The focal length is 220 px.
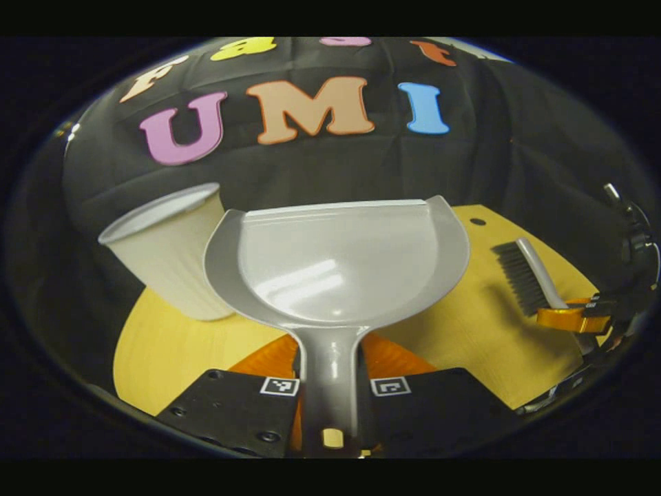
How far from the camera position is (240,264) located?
16.7 cm

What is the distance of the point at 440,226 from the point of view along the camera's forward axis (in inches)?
6.27

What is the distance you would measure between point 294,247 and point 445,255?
116 millimetres

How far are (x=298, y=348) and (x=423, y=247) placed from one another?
0.398ft

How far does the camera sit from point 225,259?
6.23 inches

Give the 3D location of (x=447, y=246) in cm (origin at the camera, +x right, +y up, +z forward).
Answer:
(8.7, 0.1, 14.5)

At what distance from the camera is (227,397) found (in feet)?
0.178

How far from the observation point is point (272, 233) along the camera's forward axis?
18.1 centimetres

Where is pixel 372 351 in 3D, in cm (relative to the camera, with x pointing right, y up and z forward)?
(2.2, -6.2, 10.1)

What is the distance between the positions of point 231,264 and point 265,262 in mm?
28

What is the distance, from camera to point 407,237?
16.5 centimetres

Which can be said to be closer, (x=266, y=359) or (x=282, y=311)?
(x=266, y=359)

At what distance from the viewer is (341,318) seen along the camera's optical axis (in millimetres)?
138

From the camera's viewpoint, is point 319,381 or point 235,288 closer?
point 319,381

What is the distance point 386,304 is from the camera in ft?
0.456

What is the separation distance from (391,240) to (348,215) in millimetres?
43
